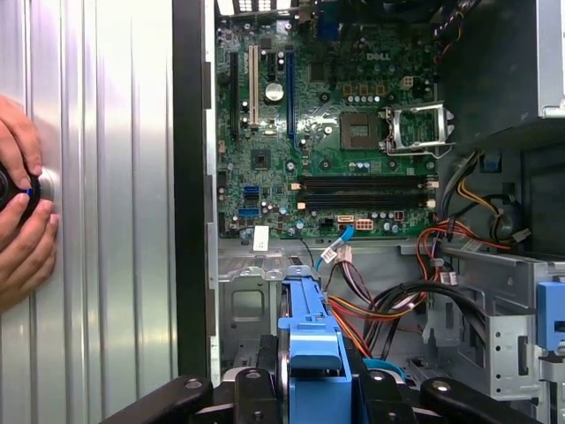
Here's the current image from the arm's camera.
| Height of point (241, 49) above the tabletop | 1.5 centimetres |
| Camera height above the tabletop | 40.0 centimetres |
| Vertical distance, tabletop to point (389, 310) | 5.4 centimetres |
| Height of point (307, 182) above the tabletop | 1.9 centimetres |
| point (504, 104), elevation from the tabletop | 11.6 centimetres |
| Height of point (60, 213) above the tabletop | 0.0 centimetres |
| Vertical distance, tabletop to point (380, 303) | 5.3 centimetres |
